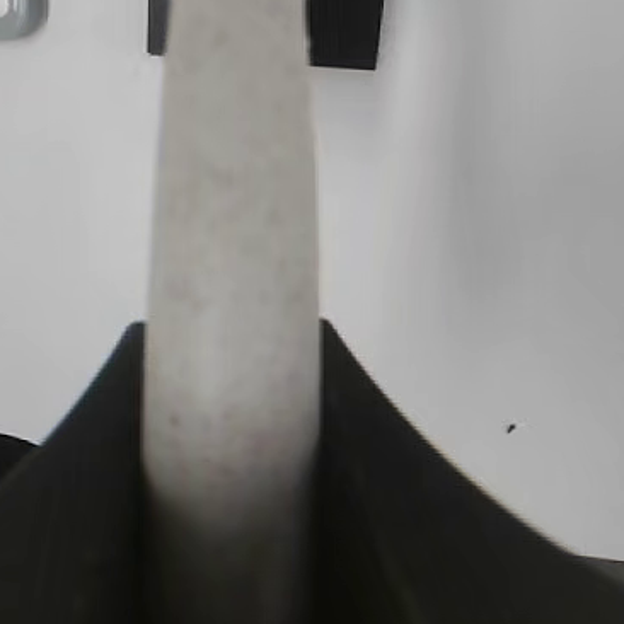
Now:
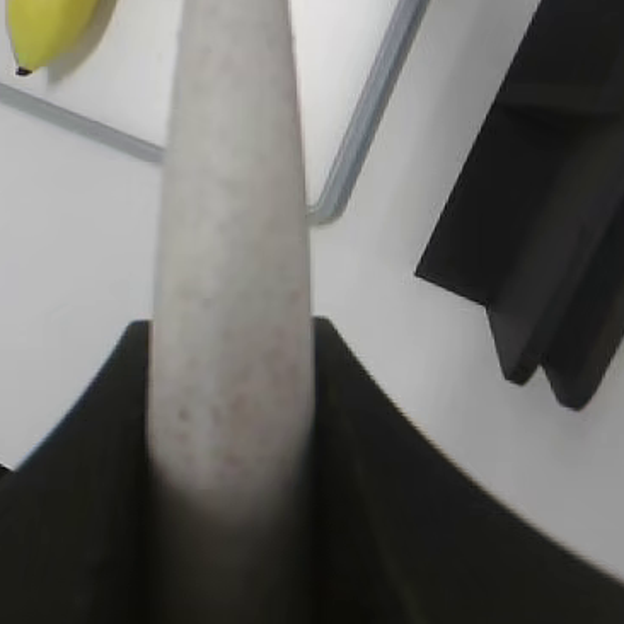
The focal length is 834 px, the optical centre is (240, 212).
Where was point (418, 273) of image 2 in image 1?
[151, 53]
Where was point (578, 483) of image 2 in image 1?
[386, 212]
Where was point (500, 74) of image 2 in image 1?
out of view
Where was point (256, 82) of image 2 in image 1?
moved
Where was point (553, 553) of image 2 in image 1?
on the gripper
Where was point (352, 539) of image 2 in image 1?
on the gripper
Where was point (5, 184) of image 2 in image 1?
out of view
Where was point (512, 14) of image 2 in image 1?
out of view
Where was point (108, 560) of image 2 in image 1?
on the gripper
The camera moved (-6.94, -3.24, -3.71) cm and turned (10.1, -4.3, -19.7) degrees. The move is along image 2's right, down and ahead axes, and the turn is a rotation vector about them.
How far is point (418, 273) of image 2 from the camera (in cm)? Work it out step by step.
In image 1: (151, 53)
Lens distortion: small
Corrected for the turn = (151, 53) rotated by (-10.1, 4.3, 19.7) degrees = (247, 190)
Parallax in x = 247 − 418 = -171 px
Pixels from centre = 247 − 240 = 7 px
Depth = (focal length × move right − pixels from centre × move ahead) ÷ parallax = (834 × (-6.94) − 7 × (-3.71)) ÷ (-171) = (-5787.96 − (-25.97)) ÷ (-171) = -5761.99 ÷ (-171) = 33.7 cm
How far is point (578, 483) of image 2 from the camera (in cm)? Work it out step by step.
In image 1: (386, 212)
Lens distortion: small
Corrected for the turn = (386, 212) rotated by (-10.1, 4.3, 19.7) degrees = (420, 421)
Parallax in x = 420 − 578 = -158 px
Pixels from centre = 420 − 240 = 180 px
Depth = (focal length × move right − pixels from centre × move ahead) ÷ parallax = (834 × (-6.94) − 180 × (-3.71)) ÷ (-158) = (-5787.96 − (-667.8)) ÷ (-158) = -5120.16 ÷ (-158) = 32.4 cm
